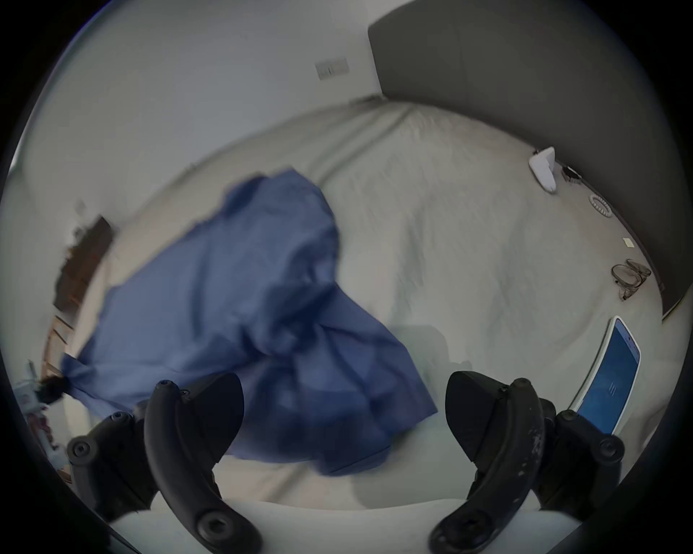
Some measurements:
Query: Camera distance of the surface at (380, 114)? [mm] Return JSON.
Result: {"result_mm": 514}
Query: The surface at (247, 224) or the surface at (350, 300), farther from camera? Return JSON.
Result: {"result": "surface at (247, 224)"}
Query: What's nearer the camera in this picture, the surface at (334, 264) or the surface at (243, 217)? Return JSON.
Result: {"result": "surface at (334, 264)"}
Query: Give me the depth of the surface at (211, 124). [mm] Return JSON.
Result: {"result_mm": 806}
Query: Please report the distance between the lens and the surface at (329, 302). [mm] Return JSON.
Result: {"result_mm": 185}
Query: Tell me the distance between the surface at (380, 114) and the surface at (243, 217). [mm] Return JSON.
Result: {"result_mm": 562}
